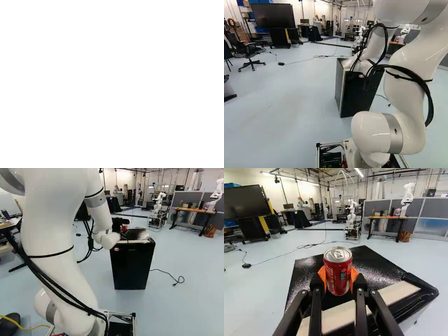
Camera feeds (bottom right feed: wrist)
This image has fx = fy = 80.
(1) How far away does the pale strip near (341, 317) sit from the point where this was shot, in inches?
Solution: 9 inches
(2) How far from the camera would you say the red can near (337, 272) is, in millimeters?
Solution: 163 millimeters
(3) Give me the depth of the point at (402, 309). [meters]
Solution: 0.24 meters
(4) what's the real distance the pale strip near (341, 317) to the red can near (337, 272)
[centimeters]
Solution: 15 centimeters
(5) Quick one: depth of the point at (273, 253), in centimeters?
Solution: 234 centimeters
